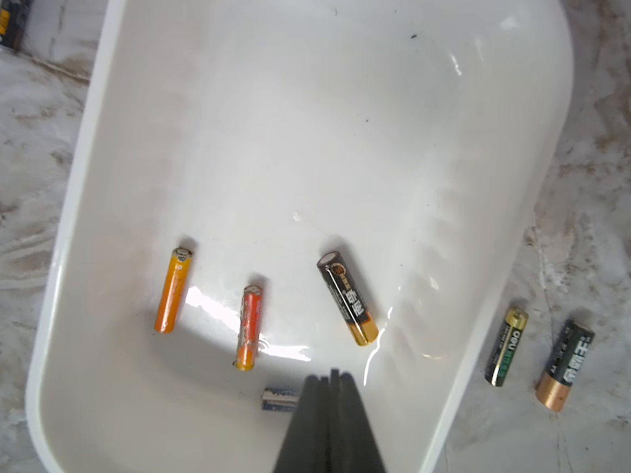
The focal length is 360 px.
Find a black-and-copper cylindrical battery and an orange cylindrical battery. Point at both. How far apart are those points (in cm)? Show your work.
Black-and-copper cylindrical battery: at (515, 319), depth ≈ 20.7 cm
Orange cylindrical battery: at (174, 286), depth ≈ 19.3 cm
Difference in the image plane ≈ 19.0 cm
Depth difference = 20.7 - 19.3 = 1.4 cm
Distance = √(difference in the image plane² + depth difference²) = √(19.0² + 1.4²) = 19.1 cm
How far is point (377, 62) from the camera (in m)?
0.187
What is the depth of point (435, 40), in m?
0.185
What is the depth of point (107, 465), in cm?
17.0
